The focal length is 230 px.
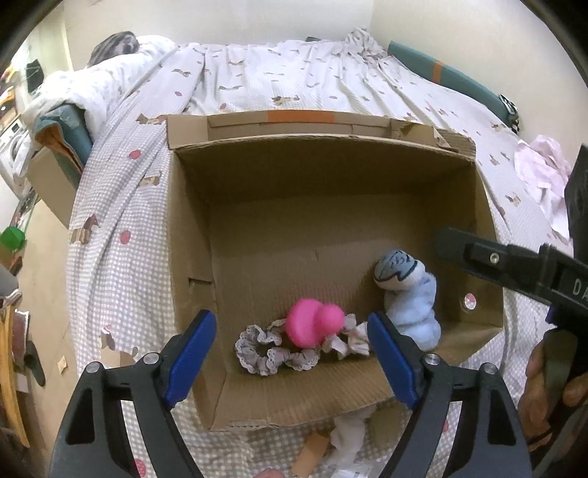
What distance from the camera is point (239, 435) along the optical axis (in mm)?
157

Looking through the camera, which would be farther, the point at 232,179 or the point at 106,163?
the point at 106,163

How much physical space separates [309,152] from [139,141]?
39.7 centimetres

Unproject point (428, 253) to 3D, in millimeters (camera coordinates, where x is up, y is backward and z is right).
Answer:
(-4, -258, 178)

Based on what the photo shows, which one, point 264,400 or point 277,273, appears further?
point 277,273

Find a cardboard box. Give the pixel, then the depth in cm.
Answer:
(191, 235), 16.2 cm

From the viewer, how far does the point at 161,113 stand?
0.399 metres

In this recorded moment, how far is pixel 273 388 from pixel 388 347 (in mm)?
127

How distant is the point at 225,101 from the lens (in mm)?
514

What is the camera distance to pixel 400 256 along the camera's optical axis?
0.211 meters

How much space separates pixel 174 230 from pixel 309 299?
0.139 metres

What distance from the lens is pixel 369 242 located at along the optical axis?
25.1 centimetres

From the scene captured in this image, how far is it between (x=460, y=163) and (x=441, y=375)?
22.9 cm

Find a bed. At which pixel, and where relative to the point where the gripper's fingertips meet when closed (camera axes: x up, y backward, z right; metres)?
[294,81], offset (0.613, -0.490, 0.009)

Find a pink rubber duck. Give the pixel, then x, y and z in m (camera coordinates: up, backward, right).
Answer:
(312,325), at (-0.069, -0.199, 0.019)

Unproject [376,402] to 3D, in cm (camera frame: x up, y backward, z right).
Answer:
(-10.5, -12.3, 5.8)

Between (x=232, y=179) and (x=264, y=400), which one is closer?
(x=264, y=400)

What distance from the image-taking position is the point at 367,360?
202mm

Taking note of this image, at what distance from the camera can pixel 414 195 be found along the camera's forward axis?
0.269m

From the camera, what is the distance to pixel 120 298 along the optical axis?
0.221 metres

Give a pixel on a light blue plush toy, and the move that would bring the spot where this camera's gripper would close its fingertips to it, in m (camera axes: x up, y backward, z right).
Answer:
(410, 298), offset (-0.012, -0.065, 0.115)
